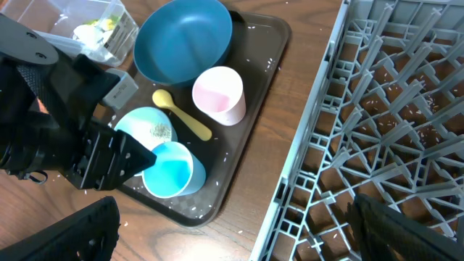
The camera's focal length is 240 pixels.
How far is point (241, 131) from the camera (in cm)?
40.3
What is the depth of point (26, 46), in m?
0.17
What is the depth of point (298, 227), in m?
0.32
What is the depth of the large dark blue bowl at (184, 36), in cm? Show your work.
Physical size ≈ 19.1 cm
Edge pixels: (135, 43), (229, 43)
Size in pixels = 229 - 135 = 94 px
Depth = focal length × physical size / size in pixels = 240 × 19.1 / 94 = 48.8 cm
